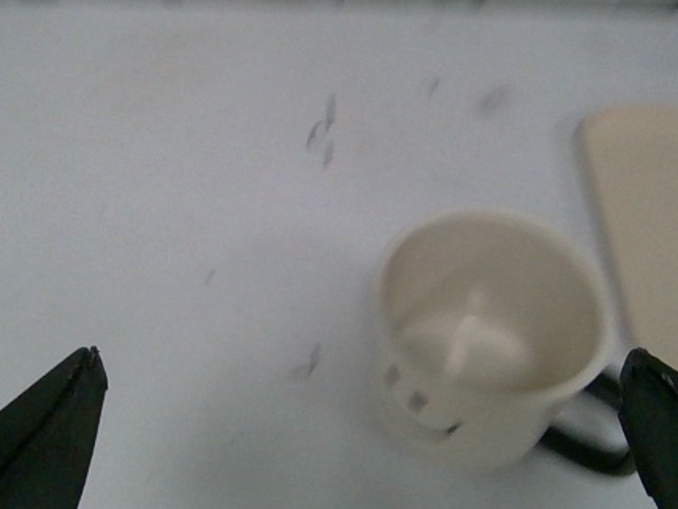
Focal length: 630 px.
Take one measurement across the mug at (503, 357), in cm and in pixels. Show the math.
Actual size: about 11.3 cm
Opposite edges: (501, 212), (506, 466)
Apparent size = sqrt((506 - 501)^2 + (466 - 212)^2) = 254 px
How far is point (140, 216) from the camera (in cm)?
40.8
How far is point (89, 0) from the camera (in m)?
0.586
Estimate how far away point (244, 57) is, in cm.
51.5
